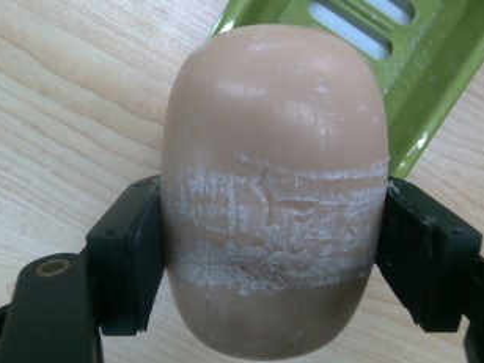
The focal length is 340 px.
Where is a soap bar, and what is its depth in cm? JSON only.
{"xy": [274, 173], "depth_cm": 7.2}
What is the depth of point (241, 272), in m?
0.079
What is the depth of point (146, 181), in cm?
9.3
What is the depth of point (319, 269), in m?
0.079
